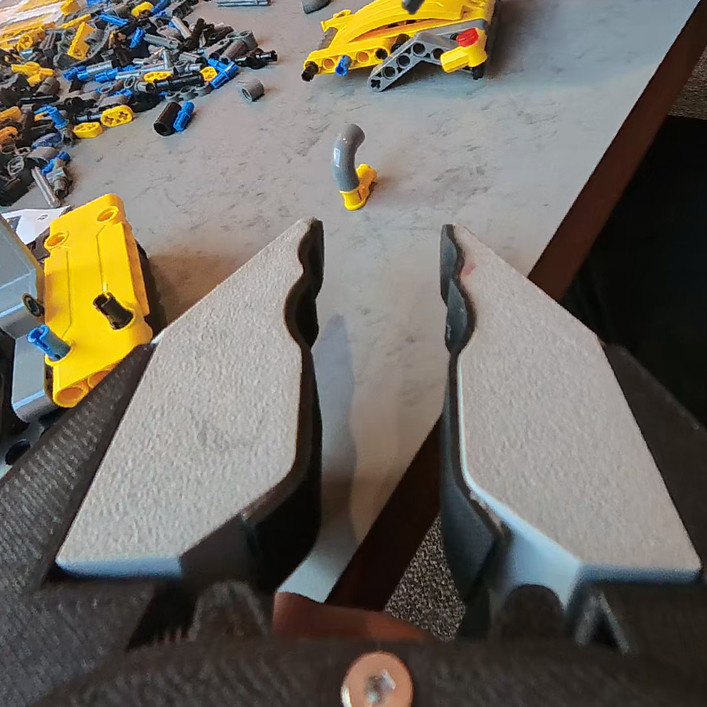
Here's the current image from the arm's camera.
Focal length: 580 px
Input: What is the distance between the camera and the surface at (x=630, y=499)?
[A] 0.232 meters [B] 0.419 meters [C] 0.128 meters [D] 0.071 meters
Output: [D]
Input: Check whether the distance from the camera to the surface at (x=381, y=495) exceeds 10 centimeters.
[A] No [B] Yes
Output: [B]
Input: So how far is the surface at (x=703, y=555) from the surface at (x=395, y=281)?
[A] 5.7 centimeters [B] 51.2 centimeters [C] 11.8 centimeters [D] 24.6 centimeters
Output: [C]
